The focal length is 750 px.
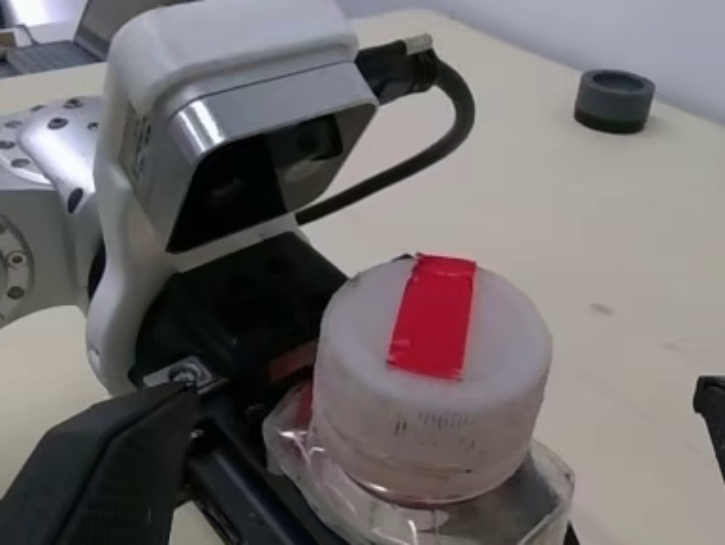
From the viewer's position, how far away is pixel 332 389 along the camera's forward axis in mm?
125

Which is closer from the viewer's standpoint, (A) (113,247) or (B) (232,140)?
(B) (232,140)

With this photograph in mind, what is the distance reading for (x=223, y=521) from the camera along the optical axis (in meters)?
0.146

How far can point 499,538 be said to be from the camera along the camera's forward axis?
4.99 inches

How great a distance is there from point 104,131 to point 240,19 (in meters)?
0.037

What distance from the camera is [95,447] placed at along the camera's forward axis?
0.242ft

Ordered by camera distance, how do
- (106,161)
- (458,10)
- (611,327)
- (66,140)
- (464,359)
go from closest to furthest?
(464,359) < (106,161) < (66,140) < (611,327) < (458,10)

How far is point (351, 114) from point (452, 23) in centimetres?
79.5

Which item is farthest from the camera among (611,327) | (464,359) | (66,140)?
(611,327)

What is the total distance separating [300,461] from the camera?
140 mm

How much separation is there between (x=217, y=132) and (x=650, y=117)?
2.041 feet

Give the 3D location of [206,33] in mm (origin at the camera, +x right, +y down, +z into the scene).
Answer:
(-29, -44, 141)

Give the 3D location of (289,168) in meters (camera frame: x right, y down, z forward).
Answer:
(-0.016, -0.022, 0.161)

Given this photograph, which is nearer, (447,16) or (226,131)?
(226,131)

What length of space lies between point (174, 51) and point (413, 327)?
6.6 cm

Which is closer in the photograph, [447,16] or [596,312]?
[596,312]

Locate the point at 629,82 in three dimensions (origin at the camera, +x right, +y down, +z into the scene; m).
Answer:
(0.236, -0.167, 0.663)

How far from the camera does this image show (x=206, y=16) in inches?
5.68

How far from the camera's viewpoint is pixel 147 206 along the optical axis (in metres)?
0.157

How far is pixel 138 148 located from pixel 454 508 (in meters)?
0.091

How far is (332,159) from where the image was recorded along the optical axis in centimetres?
17.0

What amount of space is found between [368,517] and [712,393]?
6.0cm

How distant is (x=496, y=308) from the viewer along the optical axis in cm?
13.1
